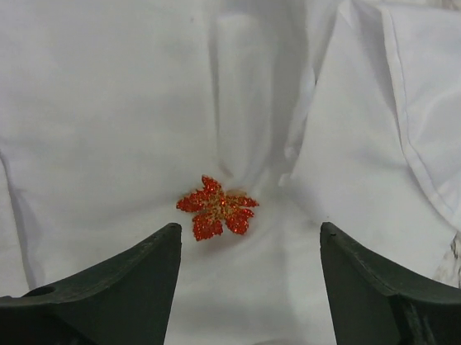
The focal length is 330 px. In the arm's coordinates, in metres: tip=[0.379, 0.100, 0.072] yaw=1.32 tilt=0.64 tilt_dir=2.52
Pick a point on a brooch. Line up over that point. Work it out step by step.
Brooch: pixel (217, 208)
Going straight down, the gripper lands at: (232, 203)
Offset right in the picture: about -0.010 m
Offset up in the picture: about -0.002 m
Picture right, in the arm's axes = (cos(yaw), sin(yaw)) = (cos(1.32), sin(1.32)) = (0.248, 0.969)
Picture up, in the arm's axes = (-sin(yaw), cos(yaw)) = (-0.969, 0.248)
Move = offset right * picture right + offset up * picture up = -0.010 * (0.248, 0.969) + (-0.002) * (-0.969, 0.248) = (-0.001, -0.010) m
Target = tip + move = (0.379, 0.100) + (-0.001, -0.010) = (0.378, 0.090) m
Length of the move = sqrt((-0.001)^2 + (-0.010)^2) = 0.010 m
Lined up before the move (within 0.02 m)? 0.010 < 0.02, so yes
